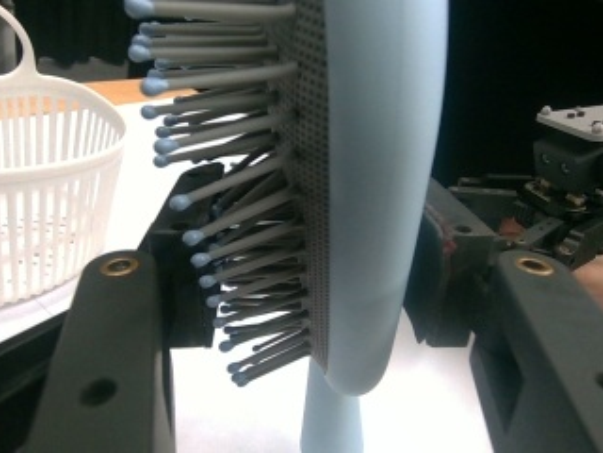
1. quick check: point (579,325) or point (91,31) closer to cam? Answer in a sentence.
The nearer one is point (579,325).
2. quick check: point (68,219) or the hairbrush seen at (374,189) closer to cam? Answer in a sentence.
The nearer one is the hairbrush seen at (374,189).
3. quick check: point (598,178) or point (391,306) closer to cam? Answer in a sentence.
The nearer one is point (391,306).
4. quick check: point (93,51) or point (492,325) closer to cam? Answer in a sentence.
The nearer one is point (492,325).
